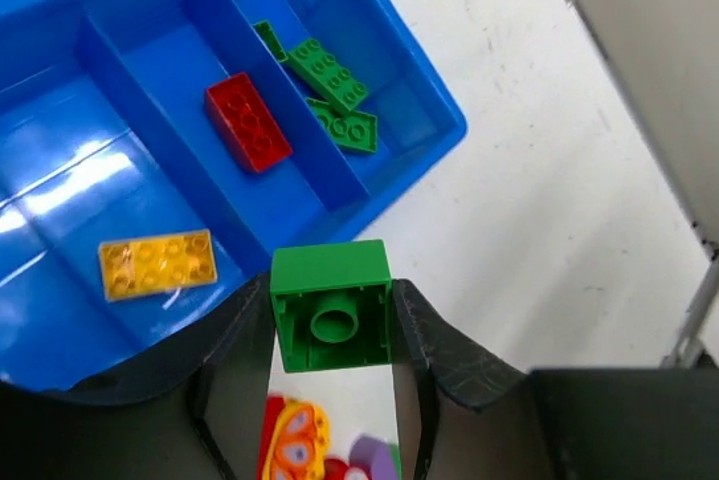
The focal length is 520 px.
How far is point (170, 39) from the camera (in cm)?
35.1
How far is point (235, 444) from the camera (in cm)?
9.7
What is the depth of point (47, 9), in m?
0.250
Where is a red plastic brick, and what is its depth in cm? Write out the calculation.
Location: (239, 113)
Opposite edges: (220, 82), (271, 166)
Size in pixels = √((271 - 220)² + (166 - 82)²) = 98 px
Real size ≈ 6.5 cm
Distance from the camera = focal length × real size / size in pixels = 520 × 6.5 / 98 = 34.5 cm
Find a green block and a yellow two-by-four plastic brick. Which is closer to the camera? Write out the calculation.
Green block: at (330, 291), depth ≈ 14.2 cm
Yellow two-by-four plastic brick: at (154, 264), depth ≈ 30.5 cm
Depths: 14.2 < 30.5
Closer: green block
